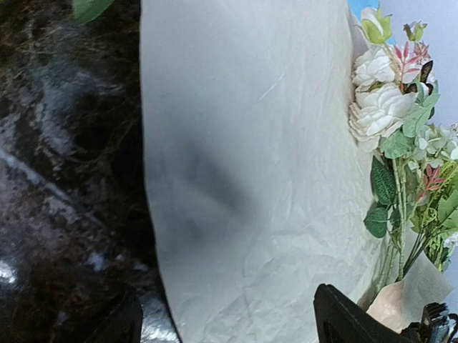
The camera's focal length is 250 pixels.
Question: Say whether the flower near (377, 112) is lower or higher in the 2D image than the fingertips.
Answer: Higher

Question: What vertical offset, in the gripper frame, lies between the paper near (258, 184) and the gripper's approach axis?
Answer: Up: 1 inch

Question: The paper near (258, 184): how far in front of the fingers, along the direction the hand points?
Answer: Roughly 2 inches

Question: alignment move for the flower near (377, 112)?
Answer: Right: 5 inches and up: 2 inches

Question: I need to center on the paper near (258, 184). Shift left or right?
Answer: Right

